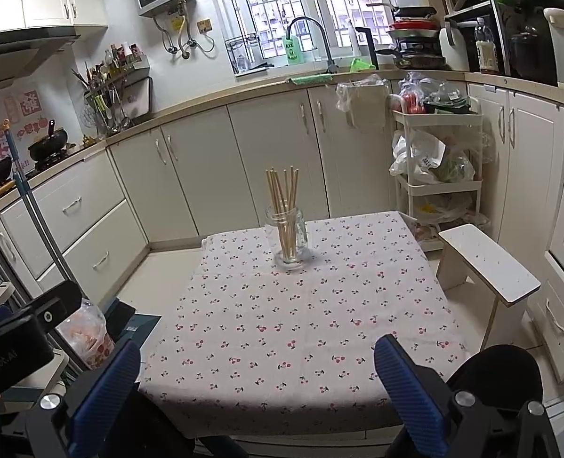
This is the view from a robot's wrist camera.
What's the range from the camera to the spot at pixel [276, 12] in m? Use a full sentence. The distance between the lens and the spot at pixel [276, 12] is 1.48 m.
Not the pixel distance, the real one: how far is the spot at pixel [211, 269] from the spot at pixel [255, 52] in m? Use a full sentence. The distance separating the spot at pixel [211, 269] and the spot at pixel [255, 52] is roughly 1.56 m.
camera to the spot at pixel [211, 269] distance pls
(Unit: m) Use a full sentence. From the lens, the spot at pixel [211, 269] is about 0.66 m away.
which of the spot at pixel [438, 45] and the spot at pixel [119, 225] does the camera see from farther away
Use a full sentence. When the spot at pixel [438, 45] and the spot at pixel [119, 225] are compared by camera distance, the farther is the spot at pixel [119, 225].
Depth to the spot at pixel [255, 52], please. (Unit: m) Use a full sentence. From the viewpoint of this photo, the spot at pixel [255, 52] is 1.61 m away.
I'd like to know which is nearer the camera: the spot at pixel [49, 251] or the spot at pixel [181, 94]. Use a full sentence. Between the spot at pixel [181, 94] and the spot at pixel [49, 251], the nearer to the camera turns out to be the spot at pixel [49, 251].
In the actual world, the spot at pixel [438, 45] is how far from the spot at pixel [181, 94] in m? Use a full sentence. As the crow flies, the spot at pixel [438, 45] to the spot at pixel [181, 94] is 1.59 m.
